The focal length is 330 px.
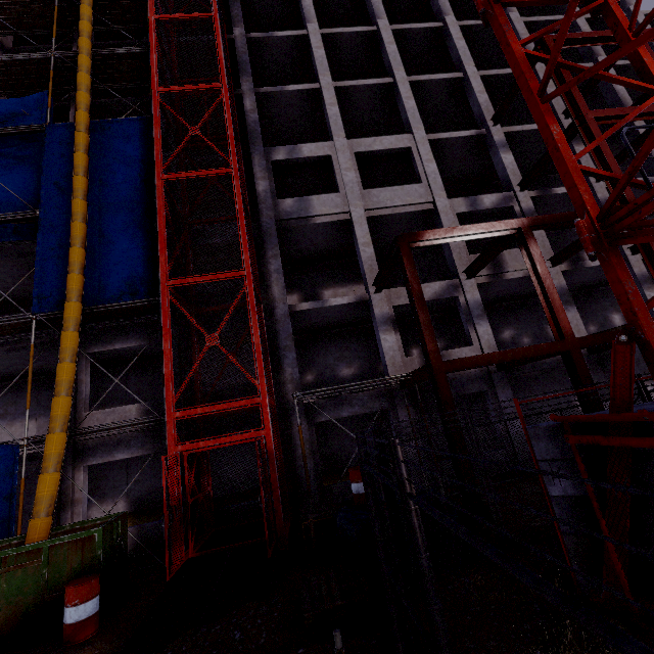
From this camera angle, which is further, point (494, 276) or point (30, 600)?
point (494, 276)

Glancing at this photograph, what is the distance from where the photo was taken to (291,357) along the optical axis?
1256 cm

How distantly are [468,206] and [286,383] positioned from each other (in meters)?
11.6

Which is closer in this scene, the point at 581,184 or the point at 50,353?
the point at 581,184

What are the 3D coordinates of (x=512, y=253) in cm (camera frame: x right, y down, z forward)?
(831, -327, 1466)

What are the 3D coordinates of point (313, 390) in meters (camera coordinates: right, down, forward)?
(-0.45, 2.06, 10.57)

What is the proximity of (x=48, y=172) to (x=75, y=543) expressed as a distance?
41.8ft

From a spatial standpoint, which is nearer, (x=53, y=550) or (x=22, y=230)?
(x=53, y=550)

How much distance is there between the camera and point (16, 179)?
12602 millimetres

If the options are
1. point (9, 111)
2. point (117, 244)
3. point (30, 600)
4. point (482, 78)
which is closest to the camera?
point (30, 600)

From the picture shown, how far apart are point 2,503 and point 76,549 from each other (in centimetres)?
425

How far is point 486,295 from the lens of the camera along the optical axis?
53.8 ft

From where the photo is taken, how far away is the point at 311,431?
12.0 meters

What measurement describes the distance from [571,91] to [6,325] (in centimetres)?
2184

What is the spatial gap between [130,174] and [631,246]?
2143 centimetres

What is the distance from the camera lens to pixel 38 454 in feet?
37.2

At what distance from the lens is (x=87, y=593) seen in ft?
20.3

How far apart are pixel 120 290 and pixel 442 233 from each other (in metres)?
10.8

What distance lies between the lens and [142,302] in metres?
11.1

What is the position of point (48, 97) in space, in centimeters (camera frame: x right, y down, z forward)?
(-1136, -936, 1334)

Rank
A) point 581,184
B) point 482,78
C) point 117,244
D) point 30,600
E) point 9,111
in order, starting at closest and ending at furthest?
point 581,184, point 30,600, point 117,244, point 9,111, point 482,78

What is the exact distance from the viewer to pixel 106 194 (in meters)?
12.1

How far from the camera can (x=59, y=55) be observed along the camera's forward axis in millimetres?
13961
